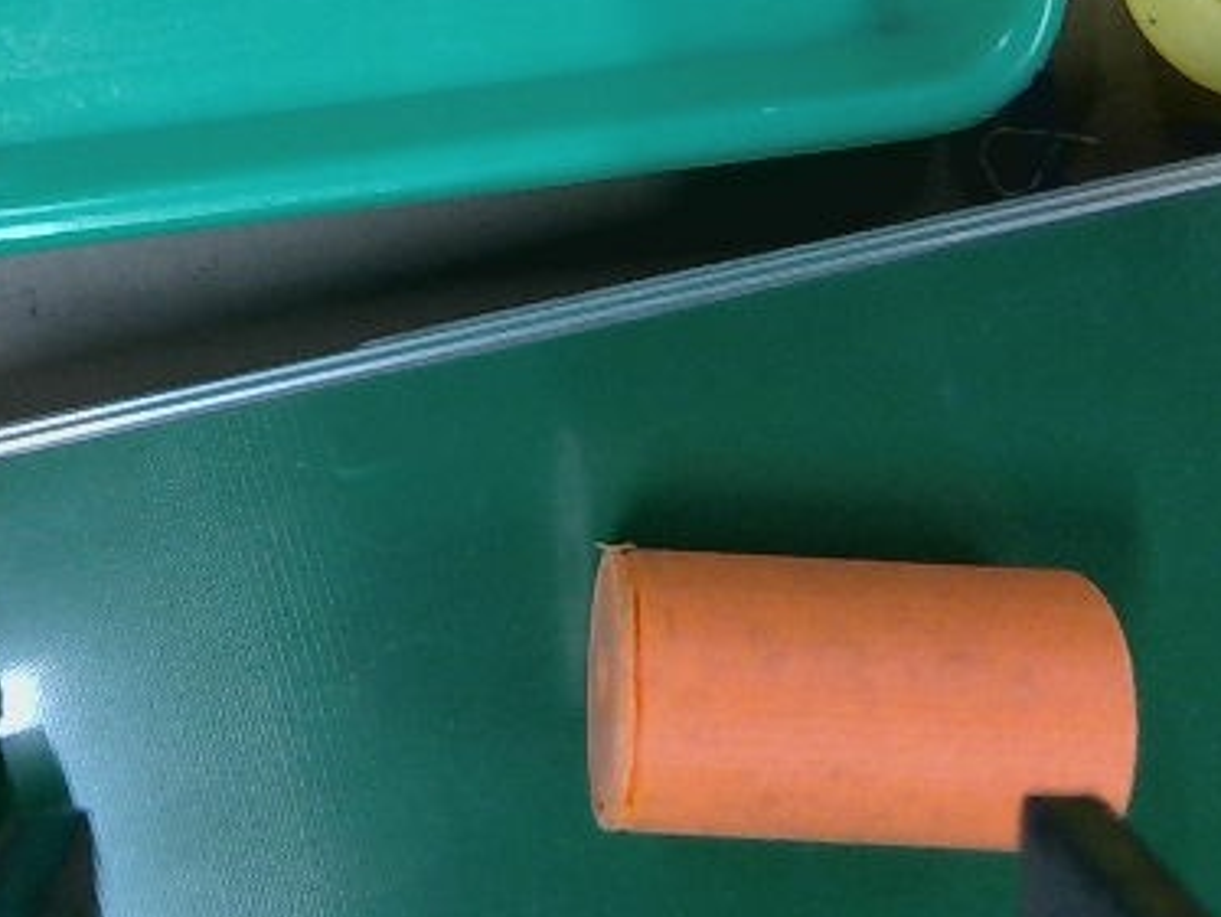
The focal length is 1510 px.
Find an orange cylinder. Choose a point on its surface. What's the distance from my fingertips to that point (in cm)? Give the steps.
Where the fingertips would meet: at (549, 847), depth ≈ 16.0 cm
Orange cylinder: at (772, 696), depth ≈ 24.4 cm
Ahead = object depth − fingertip depth = 24.4 − 16.0 = 8.4 cm
Right of the fingertips ≈ 4.2 cm
Down from the fingertips ≈ 0.7 cm
Distance = √(ahead² + right² + down²) = √(8.4² + 4.2² + 0.7²) = 9.4 cm
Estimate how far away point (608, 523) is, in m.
0.268
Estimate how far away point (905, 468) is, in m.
0.267
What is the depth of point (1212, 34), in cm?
29.0
